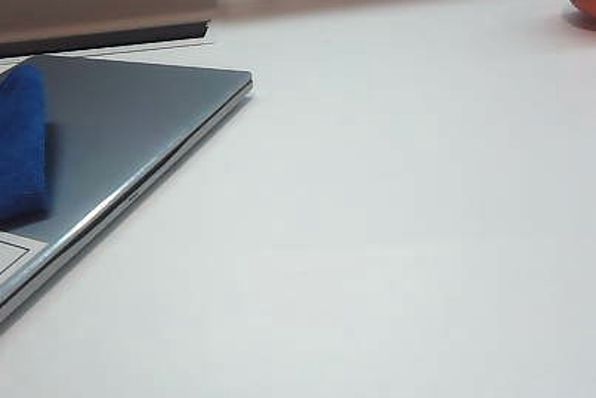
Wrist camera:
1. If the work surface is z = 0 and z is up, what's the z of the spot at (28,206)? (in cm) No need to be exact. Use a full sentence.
Relative to the work surface, the height of the spot at (28,206) is 3 cm.
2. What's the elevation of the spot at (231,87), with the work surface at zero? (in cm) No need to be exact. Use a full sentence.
Relative to the work surface, the height of the spot at (231,87) is 2 cm.
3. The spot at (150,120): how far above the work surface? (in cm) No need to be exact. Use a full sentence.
Relative to the work surface, the height of the spot at (150,120) is 2 cm.
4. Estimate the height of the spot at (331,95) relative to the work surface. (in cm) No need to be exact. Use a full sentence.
The spot at (331,95) is 0 cm above the work surface.
